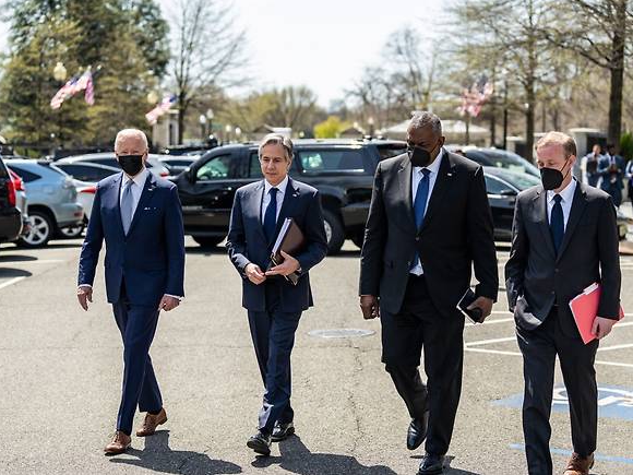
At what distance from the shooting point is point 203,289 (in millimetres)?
14978

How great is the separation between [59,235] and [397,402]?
681 inches

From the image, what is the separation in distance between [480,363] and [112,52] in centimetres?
5996

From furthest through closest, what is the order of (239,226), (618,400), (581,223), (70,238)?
(70,238) > (618,400) > (239,226) > (581,223)

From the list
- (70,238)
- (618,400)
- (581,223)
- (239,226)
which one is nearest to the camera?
(581,223)

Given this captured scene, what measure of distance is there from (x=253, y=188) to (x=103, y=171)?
19.6m

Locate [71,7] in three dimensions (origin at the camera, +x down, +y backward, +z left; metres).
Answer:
(-13.06, -71.03, 13.90)

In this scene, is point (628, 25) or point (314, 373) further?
point (628, 25)

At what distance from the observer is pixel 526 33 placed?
29.2 meters

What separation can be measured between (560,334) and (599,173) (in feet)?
63.9

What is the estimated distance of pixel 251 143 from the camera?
21.0 meters

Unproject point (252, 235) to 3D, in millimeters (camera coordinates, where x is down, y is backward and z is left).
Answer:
(-12, -6996, 356)

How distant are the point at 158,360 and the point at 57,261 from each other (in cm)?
942

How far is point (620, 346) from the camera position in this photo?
10726mm

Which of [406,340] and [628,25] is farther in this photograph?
[628,25]

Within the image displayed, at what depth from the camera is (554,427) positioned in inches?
295

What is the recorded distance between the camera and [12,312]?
512 inches

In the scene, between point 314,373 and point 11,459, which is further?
point 314,373

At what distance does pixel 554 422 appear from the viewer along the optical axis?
762 centimetres

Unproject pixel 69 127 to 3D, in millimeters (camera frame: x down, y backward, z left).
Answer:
(-4952, -56251, 11104)

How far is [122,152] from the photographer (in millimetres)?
6887

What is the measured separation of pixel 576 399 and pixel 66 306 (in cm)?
841

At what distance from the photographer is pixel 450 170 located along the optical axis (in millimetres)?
6270
